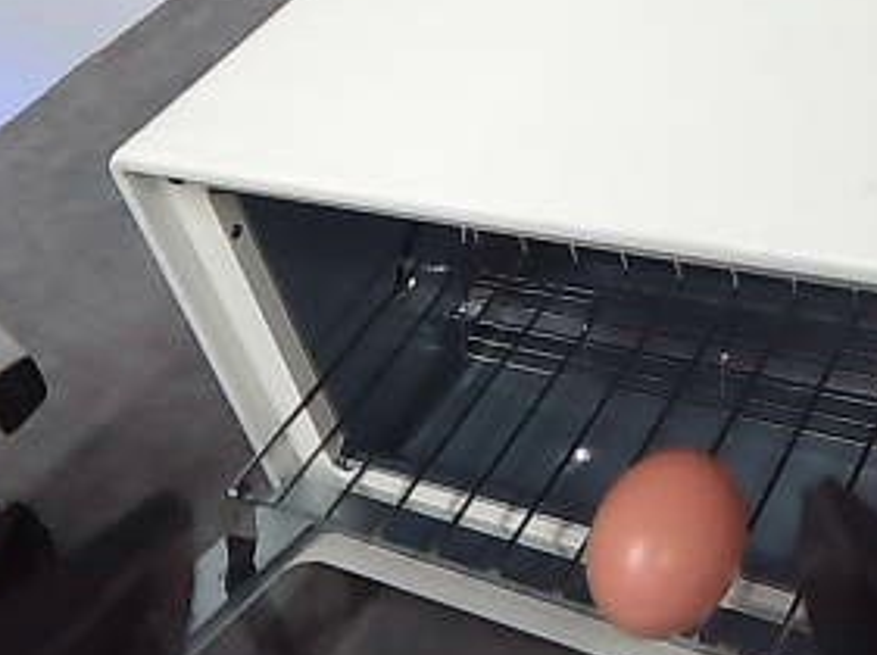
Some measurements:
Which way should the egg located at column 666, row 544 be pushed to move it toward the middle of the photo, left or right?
left
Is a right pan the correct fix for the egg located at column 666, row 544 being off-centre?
yes
